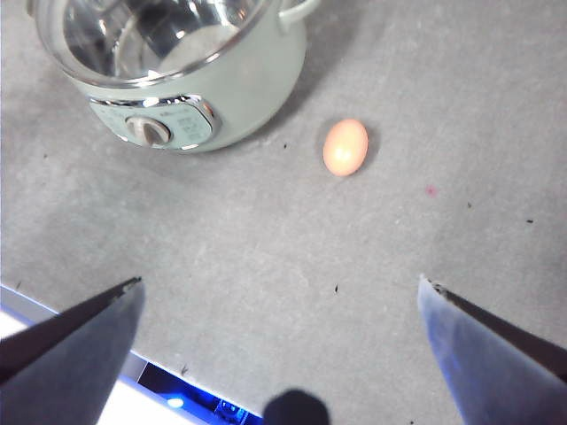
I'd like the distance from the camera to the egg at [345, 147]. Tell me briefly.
38.4 centimetres or so.
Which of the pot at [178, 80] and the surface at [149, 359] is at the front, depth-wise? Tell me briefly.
The pot at [178, 80] sits closer.
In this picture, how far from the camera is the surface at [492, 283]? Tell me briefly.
Maybe 35.5 centimetres.
